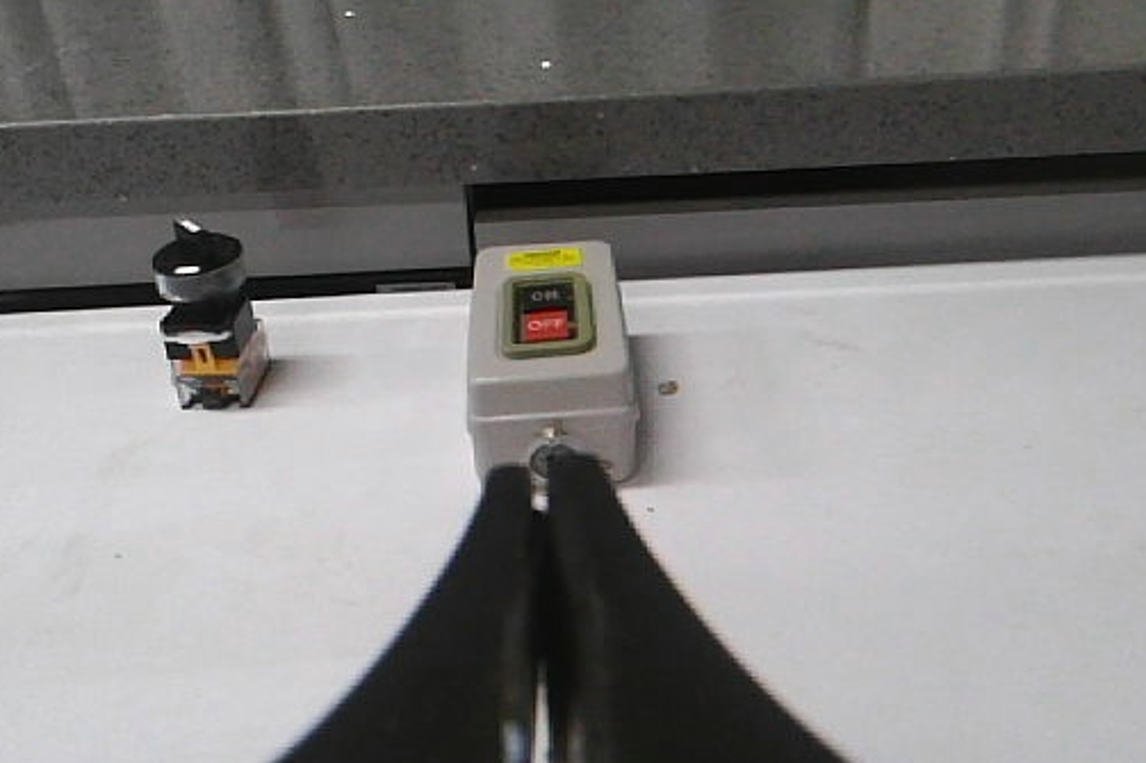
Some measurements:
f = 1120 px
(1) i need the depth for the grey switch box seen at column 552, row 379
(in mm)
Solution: 375 mm
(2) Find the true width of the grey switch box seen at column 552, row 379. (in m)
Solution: 0.056 m
